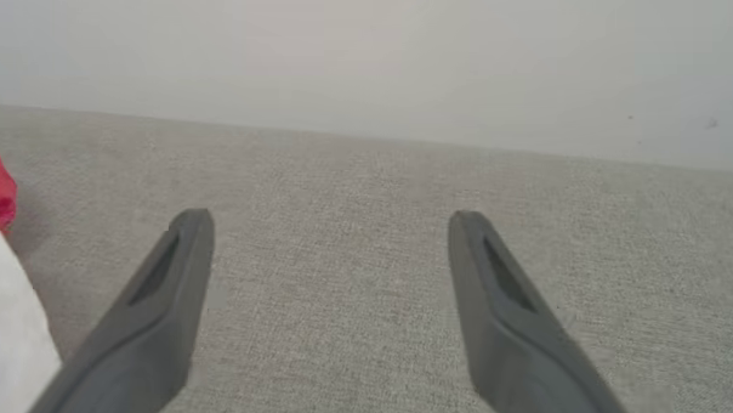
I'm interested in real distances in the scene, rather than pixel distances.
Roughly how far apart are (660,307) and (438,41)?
0.964ft

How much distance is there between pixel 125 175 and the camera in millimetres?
336

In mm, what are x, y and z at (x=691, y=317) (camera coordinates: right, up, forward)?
(129, -44, 256)

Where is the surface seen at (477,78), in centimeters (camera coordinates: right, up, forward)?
(9.3, 10.7, 50.2)

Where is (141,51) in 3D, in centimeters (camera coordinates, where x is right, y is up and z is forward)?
(-20.6, 14.0, 52.2)

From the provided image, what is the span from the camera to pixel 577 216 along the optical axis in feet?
1.025

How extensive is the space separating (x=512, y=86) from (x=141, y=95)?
341 mm

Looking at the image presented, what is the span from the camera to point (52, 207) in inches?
12.20

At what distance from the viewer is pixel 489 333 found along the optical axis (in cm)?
8.6

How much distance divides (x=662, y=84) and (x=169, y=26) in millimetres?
417

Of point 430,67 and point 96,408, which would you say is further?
point 430,67

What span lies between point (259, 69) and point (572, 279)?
1.134ft

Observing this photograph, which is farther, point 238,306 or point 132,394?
point 238,306

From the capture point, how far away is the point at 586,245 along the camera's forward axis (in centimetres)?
29.3

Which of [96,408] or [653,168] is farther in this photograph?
[653,168]

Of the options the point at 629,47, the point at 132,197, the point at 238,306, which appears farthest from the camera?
the point at 629,47

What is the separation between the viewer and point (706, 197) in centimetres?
33.7

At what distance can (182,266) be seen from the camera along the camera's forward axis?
0.301 feet

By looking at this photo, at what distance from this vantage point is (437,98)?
0.519 meters

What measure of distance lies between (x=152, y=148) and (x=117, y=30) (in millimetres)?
212

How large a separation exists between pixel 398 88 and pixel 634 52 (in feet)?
0.619

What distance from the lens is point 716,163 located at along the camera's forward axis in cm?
52.1

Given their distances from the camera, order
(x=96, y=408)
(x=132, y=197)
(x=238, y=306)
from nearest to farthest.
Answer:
1. (x=96, y=408)
2. (x=238, y=306)
3. (x=132, y=197)
